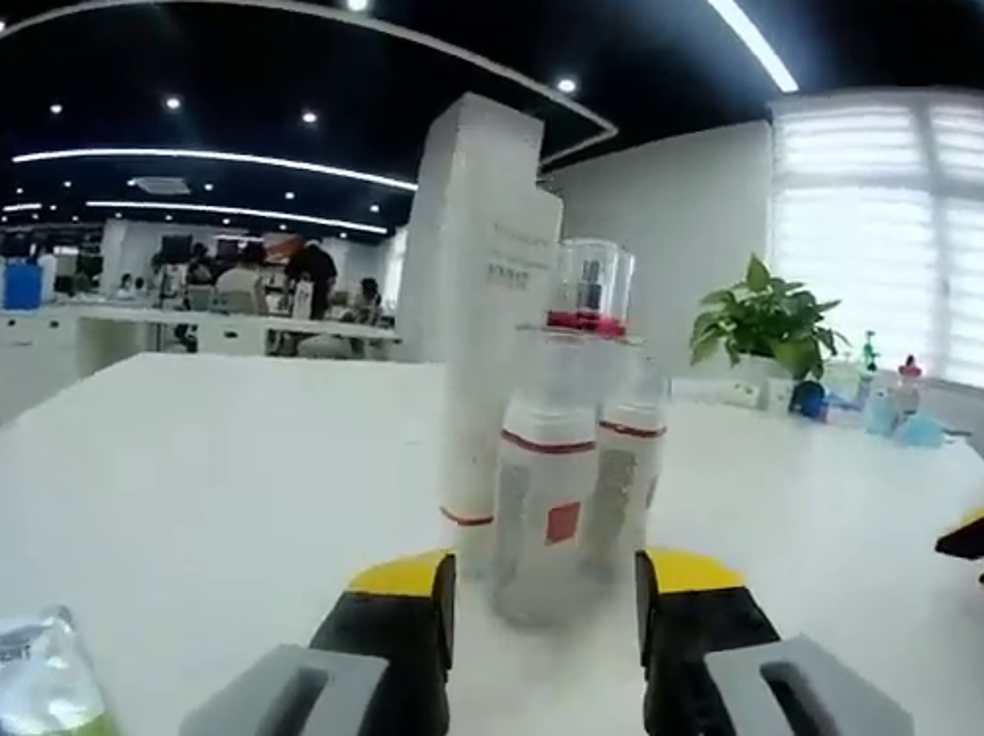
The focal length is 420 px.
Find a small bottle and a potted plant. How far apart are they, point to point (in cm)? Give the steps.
Small bottle: pixel (548, 464), depth ≈ 13.5 cm
Potted plant: pixel (766, 316), depth ≈ 87.7 cm
Offset in the image plane ≈ 55.8 cm
Depth offset = 87.7 - 13.5 = 74.2 cm
Distance = √(offset in the image plane² + depth offset²) = √(55.8² + 74.2²) = 92.8 cm
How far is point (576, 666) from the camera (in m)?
0.121
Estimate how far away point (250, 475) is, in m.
0.223
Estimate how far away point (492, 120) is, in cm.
251.4
